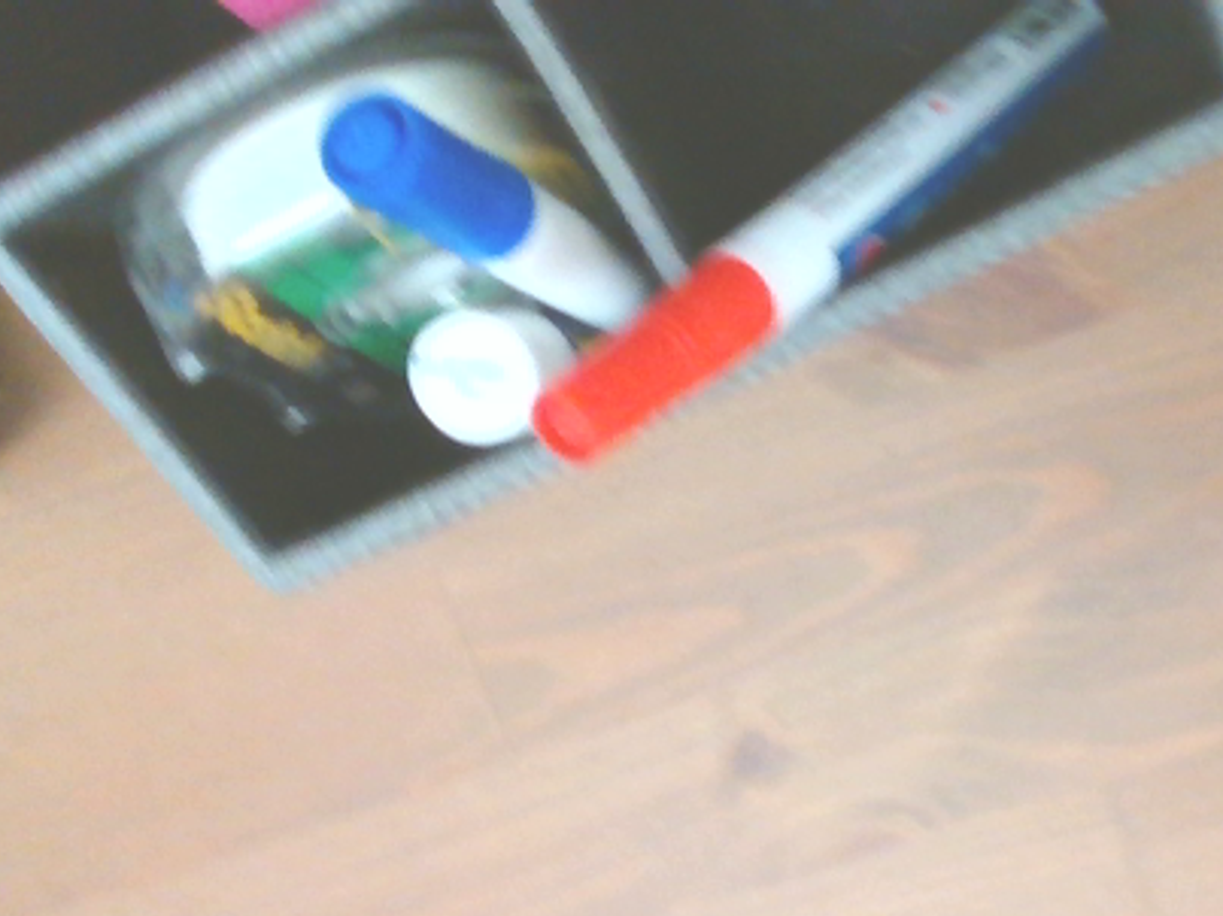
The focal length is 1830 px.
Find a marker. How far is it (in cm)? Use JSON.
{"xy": [399, 165], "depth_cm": 18.5}
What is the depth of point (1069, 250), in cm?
35.2
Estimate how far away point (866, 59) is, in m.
0.342
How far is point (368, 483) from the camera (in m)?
0.289
